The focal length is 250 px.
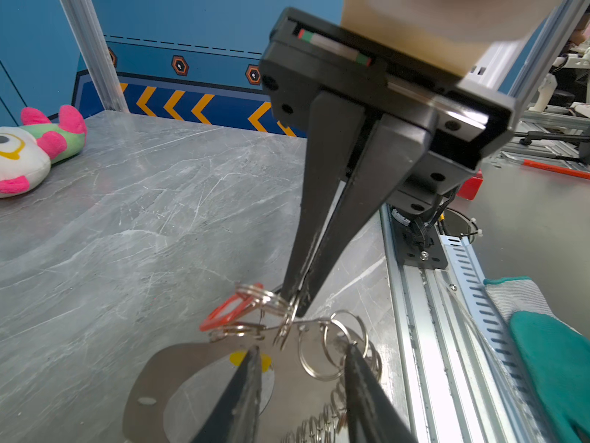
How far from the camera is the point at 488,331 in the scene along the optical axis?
282 millimetres

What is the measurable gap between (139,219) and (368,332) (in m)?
0.351

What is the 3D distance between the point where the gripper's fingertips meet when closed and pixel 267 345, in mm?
17

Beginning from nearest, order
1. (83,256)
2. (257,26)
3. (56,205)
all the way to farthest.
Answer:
(83,256) < (56,205) < (257,26)

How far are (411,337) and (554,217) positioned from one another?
0.407 metres

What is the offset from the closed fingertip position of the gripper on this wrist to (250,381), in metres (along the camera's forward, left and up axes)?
(-0.020, 0.015, 0.005)

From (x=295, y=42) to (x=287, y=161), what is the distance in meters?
0.444

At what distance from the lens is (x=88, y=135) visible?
56.1cm

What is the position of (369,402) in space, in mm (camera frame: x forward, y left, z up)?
(69, -21, -47)

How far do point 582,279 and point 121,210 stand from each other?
689 mm

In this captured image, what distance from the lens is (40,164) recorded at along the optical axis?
15.52 inches

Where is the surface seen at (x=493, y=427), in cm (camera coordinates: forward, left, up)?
(21.9, -17.9, -17.2)

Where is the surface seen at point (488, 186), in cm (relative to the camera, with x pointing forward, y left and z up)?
(50.5, -40.5, 6.8)

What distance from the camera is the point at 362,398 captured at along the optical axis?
0.074 m

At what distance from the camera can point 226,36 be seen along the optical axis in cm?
58.3

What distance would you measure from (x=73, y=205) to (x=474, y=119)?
510 millimetres

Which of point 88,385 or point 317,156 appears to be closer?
point 317,156

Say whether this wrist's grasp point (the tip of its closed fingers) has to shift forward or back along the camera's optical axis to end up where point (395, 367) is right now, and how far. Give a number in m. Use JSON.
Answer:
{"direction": "forward", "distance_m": 0.156}

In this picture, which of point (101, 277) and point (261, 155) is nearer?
point (101, 277)

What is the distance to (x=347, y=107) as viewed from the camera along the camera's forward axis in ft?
0.292

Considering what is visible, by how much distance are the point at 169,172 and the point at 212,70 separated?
0.318 m

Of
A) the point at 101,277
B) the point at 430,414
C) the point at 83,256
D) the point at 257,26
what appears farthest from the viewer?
the point at 257,26

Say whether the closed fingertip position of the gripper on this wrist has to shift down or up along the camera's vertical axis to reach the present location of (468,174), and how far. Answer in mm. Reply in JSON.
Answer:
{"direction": "up", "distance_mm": 69}

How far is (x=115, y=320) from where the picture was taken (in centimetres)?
27.0

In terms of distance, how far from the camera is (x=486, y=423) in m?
0.221

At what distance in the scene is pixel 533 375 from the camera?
23.5cm

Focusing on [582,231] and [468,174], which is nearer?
[468,174]
